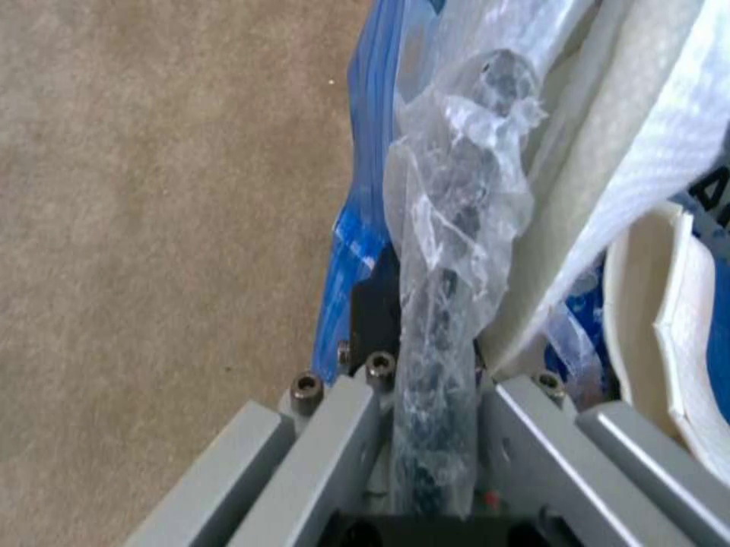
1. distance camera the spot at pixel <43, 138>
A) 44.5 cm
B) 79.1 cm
A) 44.5 cm
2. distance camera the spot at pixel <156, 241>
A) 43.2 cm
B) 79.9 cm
A) 43.2 cm
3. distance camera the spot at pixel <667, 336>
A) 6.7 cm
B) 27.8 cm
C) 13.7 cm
C) 13.7 cm
